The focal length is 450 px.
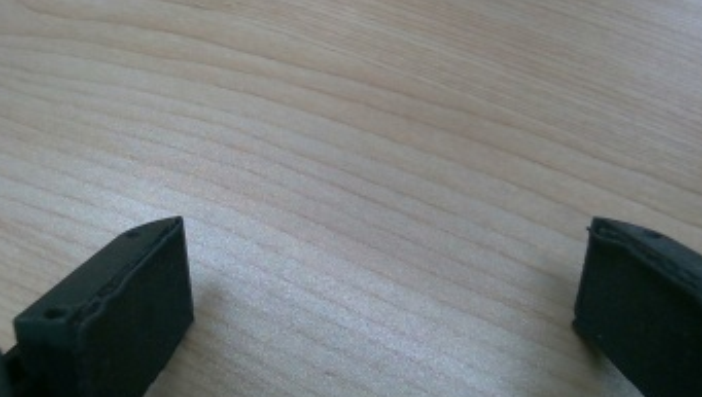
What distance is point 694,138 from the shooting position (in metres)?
0.13

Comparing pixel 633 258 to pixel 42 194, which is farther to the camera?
pixel 42 194

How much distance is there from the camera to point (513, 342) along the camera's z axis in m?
0.10

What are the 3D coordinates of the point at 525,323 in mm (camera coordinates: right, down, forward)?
(40, 29, 102)

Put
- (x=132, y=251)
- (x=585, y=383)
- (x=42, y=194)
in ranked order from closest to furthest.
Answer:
(x=132, y=251) < (x=585, y=383) < (x=42, y=194)

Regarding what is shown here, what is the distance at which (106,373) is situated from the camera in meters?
0.06

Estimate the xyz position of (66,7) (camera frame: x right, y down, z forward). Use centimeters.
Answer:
(-9.5, -6.4, 14.9)

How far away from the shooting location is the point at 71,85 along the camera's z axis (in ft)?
0.44

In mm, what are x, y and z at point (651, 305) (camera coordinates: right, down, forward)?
(46, 17, 69)

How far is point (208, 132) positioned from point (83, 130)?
36mm

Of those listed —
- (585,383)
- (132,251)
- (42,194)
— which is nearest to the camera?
(132,251)

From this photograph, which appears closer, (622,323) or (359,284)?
(622,323)

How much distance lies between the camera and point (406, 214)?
0.376 feet

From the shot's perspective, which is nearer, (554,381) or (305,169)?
(554,381)

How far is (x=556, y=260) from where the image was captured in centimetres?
10.9

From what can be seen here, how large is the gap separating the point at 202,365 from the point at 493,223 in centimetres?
7.7

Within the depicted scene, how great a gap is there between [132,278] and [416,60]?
105 mm

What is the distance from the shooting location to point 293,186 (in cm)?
11.8

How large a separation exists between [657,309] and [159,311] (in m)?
0.08

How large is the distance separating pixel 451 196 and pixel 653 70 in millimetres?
79

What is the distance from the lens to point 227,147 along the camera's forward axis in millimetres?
124

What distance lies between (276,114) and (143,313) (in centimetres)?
7.4

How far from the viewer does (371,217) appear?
11.4cm
